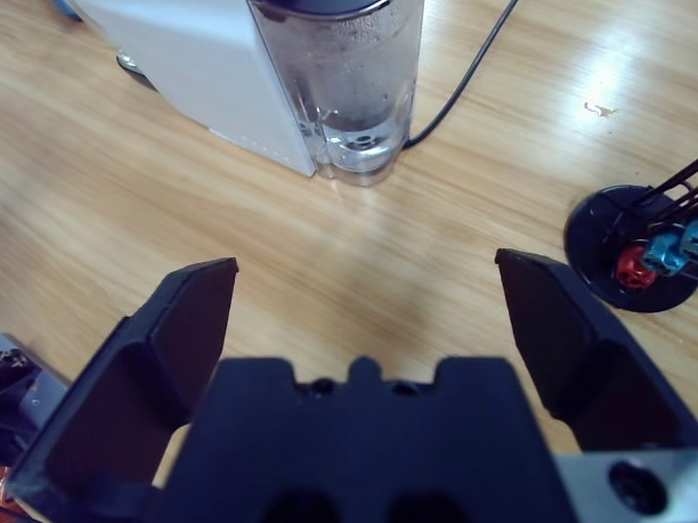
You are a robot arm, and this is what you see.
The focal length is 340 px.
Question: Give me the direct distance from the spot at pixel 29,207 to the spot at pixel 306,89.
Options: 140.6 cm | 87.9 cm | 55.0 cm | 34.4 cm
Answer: 34.4 cm

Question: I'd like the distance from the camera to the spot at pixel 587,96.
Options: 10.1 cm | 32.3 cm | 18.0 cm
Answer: 32.3 cm

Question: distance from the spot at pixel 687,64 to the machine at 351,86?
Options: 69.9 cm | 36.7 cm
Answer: 36.7 cm

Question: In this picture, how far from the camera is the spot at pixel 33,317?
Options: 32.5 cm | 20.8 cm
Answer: 32.5 cm

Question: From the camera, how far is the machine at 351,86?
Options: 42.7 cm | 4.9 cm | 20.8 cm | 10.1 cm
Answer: 20.8 cm

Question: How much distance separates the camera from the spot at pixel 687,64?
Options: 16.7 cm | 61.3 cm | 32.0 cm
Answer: 32.0 cm

